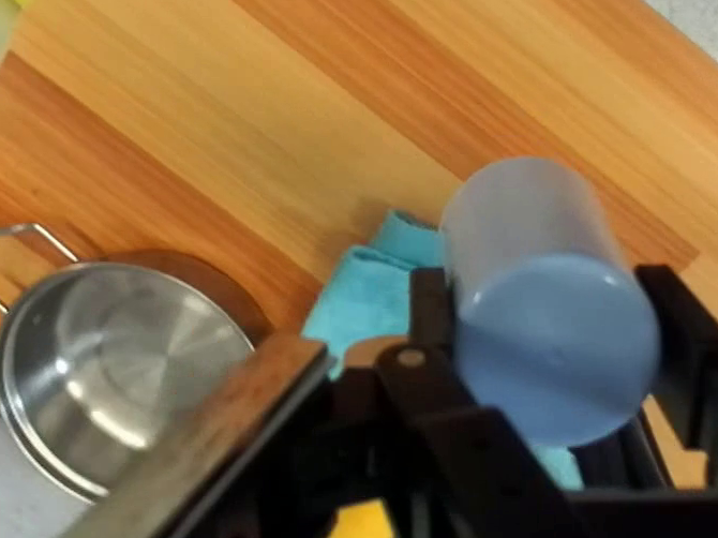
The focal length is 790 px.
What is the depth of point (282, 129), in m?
0.261
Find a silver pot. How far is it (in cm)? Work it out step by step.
Location: (129, 331)
Edge pixels: (0, 405), (161, 251)
Apparent span = sqrt((161 - 0)**2 + (405 - 251)**2) = 223 px
True span ~ 7.7 cm
Distance from the camera = focal length * true span / apparent span = 790 * 7.7 / 223 = 27.3 cm
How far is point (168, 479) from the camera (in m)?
0.093
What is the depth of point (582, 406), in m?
0.148
